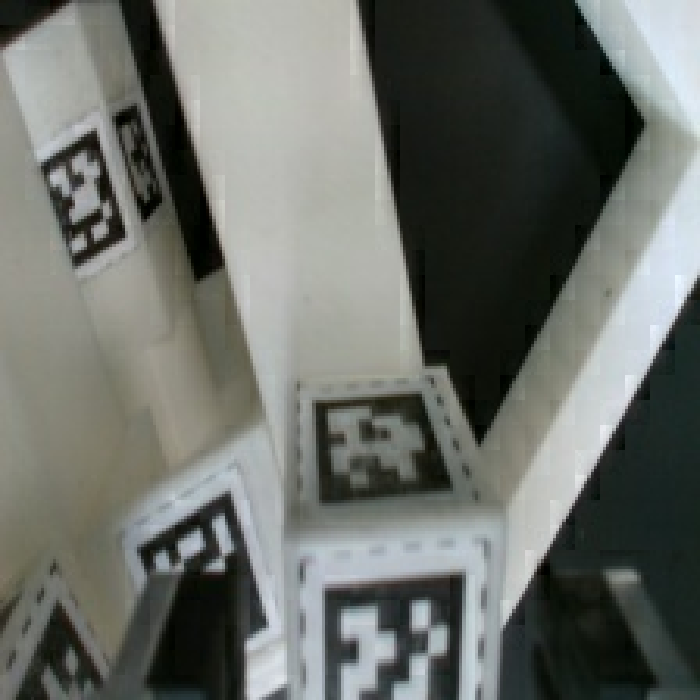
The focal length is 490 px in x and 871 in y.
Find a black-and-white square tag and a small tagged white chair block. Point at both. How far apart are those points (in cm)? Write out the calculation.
Black-and-white square tag: at (129, 123), depth ≈ 15.9 cm
Small tagged white chair block: at (395, 529), depth ≈ 6.6 cm
Gap in the image plane ≈ 9.4 cm
Depth gap = 15.9 - 6.6 = 9.3 cm
Total distance = √(gap in the image plane² + depth gap²) = √(9.4² + 9.3²) = 13.2 cm
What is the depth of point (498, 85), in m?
0.184
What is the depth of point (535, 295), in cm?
20.1
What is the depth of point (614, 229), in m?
0.187
